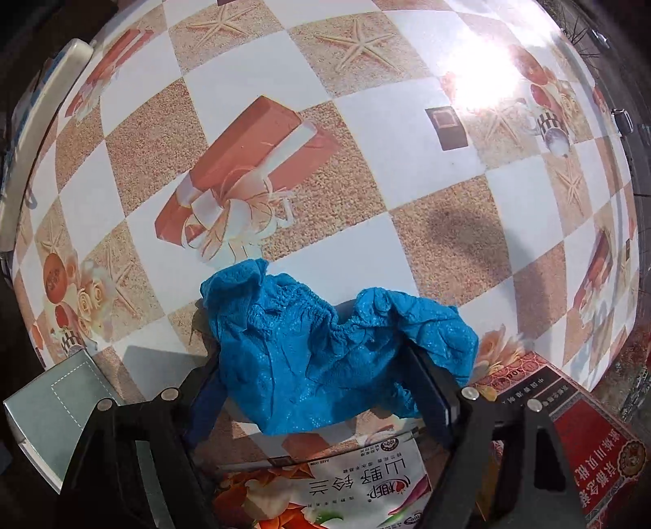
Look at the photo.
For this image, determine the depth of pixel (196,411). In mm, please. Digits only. 67
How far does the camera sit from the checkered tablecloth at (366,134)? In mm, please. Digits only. 105
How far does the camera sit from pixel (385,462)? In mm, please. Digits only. 120
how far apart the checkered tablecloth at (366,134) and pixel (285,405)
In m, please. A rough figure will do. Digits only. 0.13
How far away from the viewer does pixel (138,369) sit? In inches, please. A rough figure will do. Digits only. 5
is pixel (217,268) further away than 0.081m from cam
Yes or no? yes
